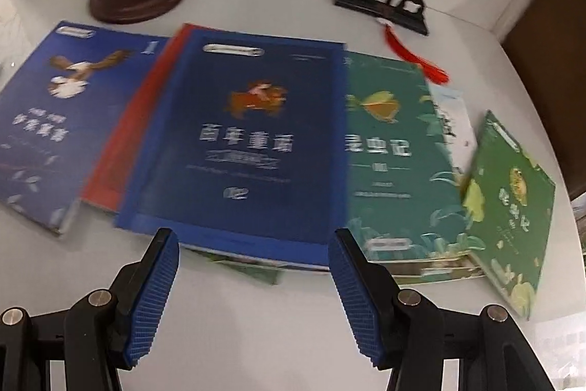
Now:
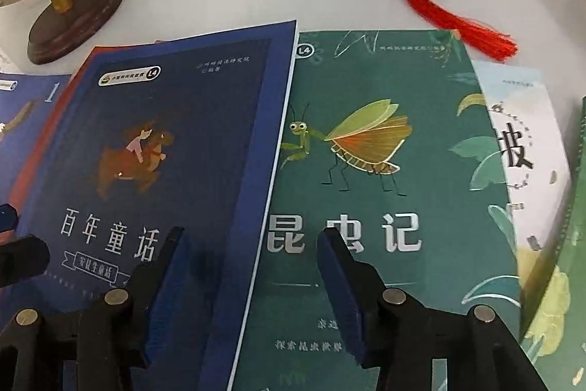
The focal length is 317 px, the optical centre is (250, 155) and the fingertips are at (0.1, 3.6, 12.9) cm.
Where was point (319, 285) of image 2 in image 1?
[370, 166]
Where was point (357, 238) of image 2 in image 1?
[383, 147]
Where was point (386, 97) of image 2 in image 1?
[387, 90]
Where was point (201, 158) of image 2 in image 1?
[305, 103]
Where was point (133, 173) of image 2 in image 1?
[262, 105]
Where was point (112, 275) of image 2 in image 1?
[261, 160]
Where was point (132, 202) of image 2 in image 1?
[265, 121]
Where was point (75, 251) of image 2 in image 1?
[223, 149]
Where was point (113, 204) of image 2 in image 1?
[249, 121]
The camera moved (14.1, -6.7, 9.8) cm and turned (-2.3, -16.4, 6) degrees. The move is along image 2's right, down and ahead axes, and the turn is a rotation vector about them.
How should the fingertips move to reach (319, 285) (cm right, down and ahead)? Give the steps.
In image 1: (370, 166)
Lens distortion: small
Without the rotation = (370, 166) rotated by (2.3, 16.4, -6) degrees = (490, 134)
Shift in x = 490 - 319 = 171 px
Pixels from centre = 490 - 250 = 240 px
Depth = (focal length * move right - pixels from centre * move ahead) / shift = (317 * 14.1 - 240 * 9.8) / 171 = (4469.7 - 2352) / 171 = 2117.7 / 171 = 12.4 cm
Right of the camera ≈ 2.9 cm
Down from the camera ≈ 5.5 cm
Offset = (right, down, depth) - fingertips = (2.9, 5.5, 12.4) - (0.1, 3.6, 12.9) = (2.8, 1.9, -0.5) cm
Would the fingertips close on that exact spot? maybe
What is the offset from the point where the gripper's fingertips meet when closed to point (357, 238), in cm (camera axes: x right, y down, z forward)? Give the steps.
In image 1: (383, 147)
Lens distortion: too large to triangulate
Depth ≈ 12.3 cm
Right of the camera ≈ 4.4 cm
Down from the camera ≈ 3.5 cm
Offset = (right, down, depth) - fingertips = (4.4, 3.5, 12.3) - (0.1, 3.6, 12.9) = (4.3, -0.1, -0.6) cm
Would the fingertips close on that exact spot? maybe
